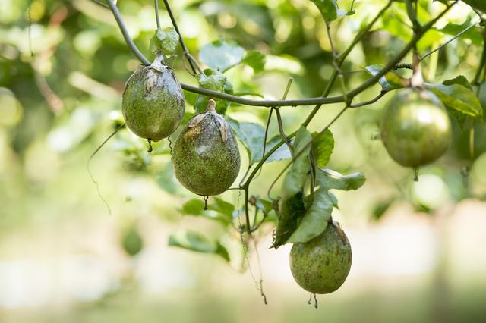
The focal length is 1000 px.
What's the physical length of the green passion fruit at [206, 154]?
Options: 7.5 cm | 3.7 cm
7.5 cm

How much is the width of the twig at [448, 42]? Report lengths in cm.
0.2 cm.

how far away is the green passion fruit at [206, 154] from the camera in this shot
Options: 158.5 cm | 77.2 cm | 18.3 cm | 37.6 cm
77.2 cm

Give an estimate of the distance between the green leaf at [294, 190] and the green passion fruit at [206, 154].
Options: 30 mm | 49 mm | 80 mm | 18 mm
80 mm

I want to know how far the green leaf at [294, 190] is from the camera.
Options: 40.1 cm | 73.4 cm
73.4 cm

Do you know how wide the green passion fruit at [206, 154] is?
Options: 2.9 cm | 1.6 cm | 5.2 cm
5.2 cm

